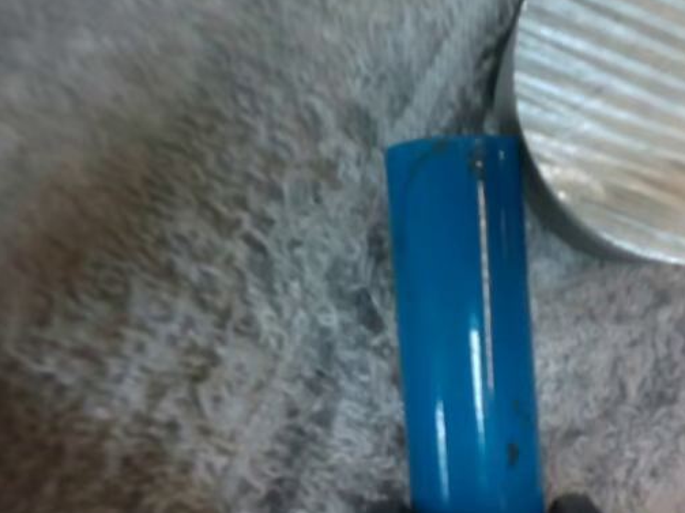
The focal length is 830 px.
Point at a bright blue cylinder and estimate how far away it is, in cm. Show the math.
Pixel: (456, 230)
Edges: (404, 383), (533, 374)
Apparent size = √((533 - 404)² + (383 - 374)²) = 129 px
True size ≈ 1.5 cm
Distance = focal length · true size / apparent size = 830 · 1.5 / 129 = 9.7 cm
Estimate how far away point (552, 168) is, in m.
0.105
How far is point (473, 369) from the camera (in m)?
0.089
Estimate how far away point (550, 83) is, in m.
0.104
